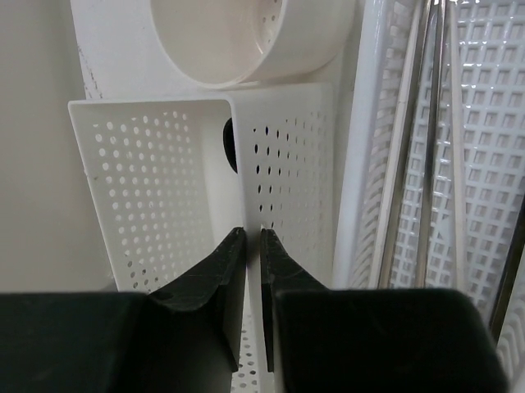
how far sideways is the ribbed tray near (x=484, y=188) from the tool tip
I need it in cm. 12.0 centimetres right, more or less.
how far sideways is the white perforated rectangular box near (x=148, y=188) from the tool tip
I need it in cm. 8.1 centimetres left, more or less.
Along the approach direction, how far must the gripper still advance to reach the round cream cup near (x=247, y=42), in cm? It's 12.0 centimetres.
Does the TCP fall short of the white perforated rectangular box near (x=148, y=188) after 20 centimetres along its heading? No
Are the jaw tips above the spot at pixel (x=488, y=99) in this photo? No.
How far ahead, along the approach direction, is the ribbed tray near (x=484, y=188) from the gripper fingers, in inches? Estimated 1.1 inches.
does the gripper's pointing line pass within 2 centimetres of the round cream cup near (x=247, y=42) No
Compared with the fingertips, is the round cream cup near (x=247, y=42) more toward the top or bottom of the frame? The round cream cup near (x=247, y=42) is closer to the top edge than the fingertips.
